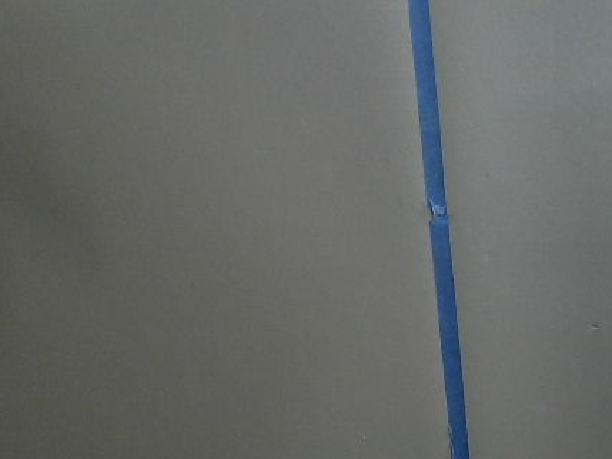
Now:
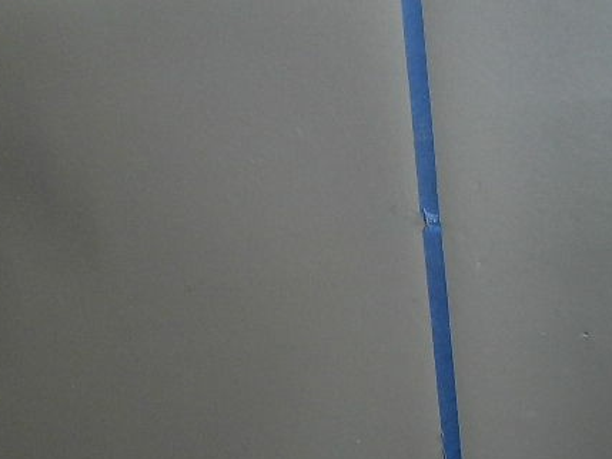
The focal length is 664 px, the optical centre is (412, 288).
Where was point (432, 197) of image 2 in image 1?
[439, 189]
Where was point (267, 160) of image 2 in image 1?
[271, 151]
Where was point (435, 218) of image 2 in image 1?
[442, 210]
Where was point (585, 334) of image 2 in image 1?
[594, 326]
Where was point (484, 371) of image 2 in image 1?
[492, 365]
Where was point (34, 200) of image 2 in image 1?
[35, 193]
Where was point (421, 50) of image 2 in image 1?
[427, 38]
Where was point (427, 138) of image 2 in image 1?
[433, 129]
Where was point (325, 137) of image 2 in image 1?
[330, 128]
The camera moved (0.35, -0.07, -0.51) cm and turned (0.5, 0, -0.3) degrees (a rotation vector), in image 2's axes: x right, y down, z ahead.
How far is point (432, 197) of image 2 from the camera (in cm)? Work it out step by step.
Same point in image 1: (439, 189)
Lens distortion: small
Without the rotation = (439, 189) rotated by (-0.5, 0, 0.3) degrees = (439, 195)
Shift in x = 439 − 432 = 7 px, too small to triangulate
Estimated depth ≈ 34.1 cm
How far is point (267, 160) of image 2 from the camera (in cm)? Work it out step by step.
Same point in image 1: (271, 151)
Lens distortion: small
Without the rotation = (271, 151) rotated by (-0.5, 0, 0.3) degrees = (272, 156)
Shift in x = 272 − 267 = 5 px, too small to triangulate
Estimated depth ≈ 33.4 cm
